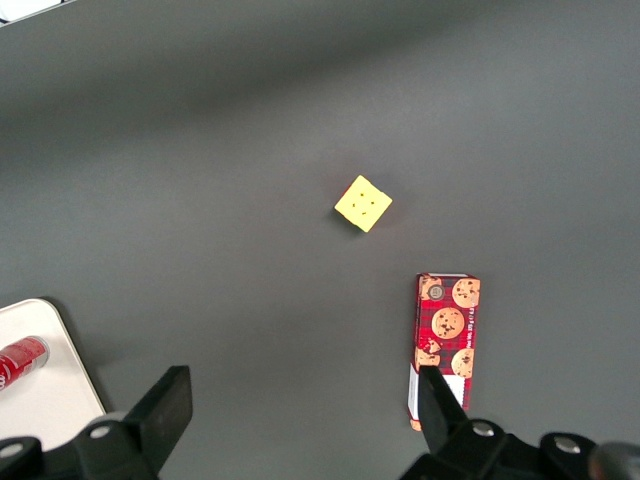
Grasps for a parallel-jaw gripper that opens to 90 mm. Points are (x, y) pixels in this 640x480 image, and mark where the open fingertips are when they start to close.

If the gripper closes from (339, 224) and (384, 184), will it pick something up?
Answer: Yes

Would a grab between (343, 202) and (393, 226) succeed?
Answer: No

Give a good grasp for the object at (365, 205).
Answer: [[339, 186], [381, 220]]

